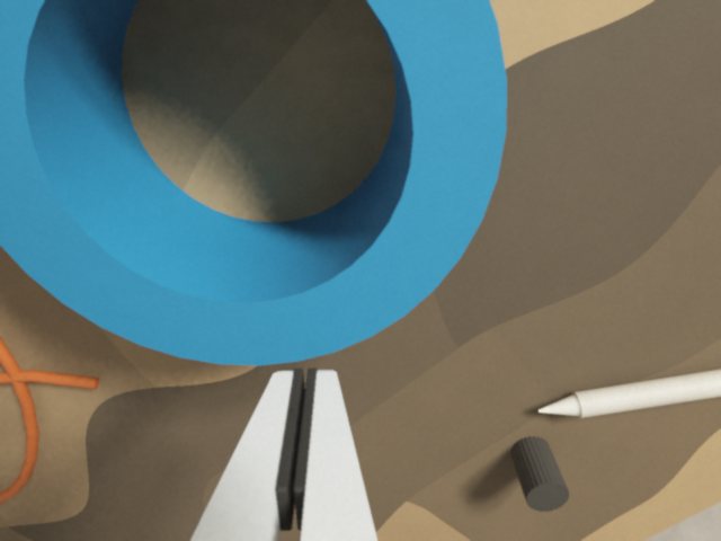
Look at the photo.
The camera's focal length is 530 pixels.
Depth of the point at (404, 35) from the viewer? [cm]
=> The depth is 9.6 cm.
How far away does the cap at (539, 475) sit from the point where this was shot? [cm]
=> Roughly 19.5 cm.
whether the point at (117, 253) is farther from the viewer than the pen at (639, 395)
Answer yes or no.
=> No.
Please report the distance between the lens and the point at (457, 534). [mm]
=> About 240 mm from the camera.
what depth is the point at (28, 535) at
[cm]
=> Somewhere near 23.6 cm.
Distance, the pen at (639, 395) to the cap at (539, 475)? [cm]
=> Straight line: 4.7 cm.
